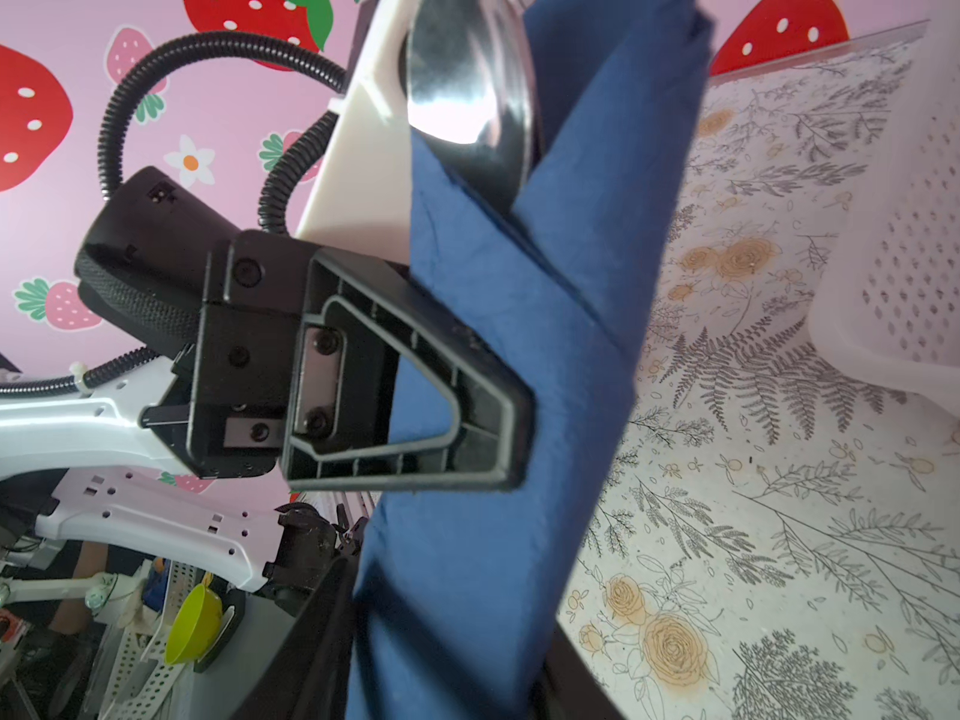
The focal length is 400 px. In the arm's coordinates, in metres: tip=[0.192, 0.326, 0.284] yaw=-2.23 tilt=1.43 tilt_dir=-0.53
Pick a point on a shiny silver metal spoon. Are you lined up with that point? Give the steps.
Shiny silver metal spoon: pixel (468, 81)
Going straight down, the gripper lands: below the image
Offset right in the image: about 0.067 m
Offset up in the image: about 0.037 m
Image right, in the arm's axes = (cos(yaw), sin(yaw)) = (cos(-2.23), sin(-2.23)) = (-0.612, -0.790)
Image up, in the arm's axes = (-sin(yaw), cos(yaw)) = (0.790, -0.612)
Move = offset right * image right + offset up * image up = 0.067 * (-0.612, -0.790) + 0.037 * (0.790, -0.612) = (-0.012, -0.076) m
Target = tip + move = (0.192, 0.326) + (-0.012, -0.076) = (0.180, 0.250) m
Length of the move = sqrt((-0.012)^2 + (-0.076)^2) = 0.077 m
Lined up (within 0.02 m)? 0.077 >= 0.02, so no
